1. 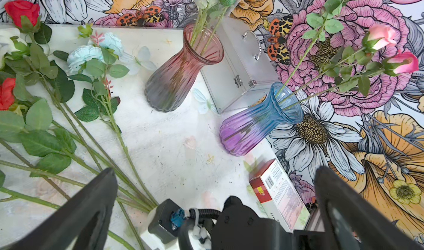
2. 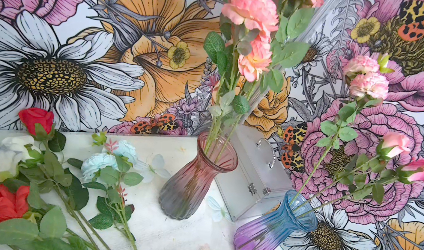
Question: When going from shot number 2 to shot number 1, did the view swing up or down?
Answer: down

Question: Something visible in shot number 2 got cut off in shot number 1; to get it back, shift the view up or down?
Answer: up

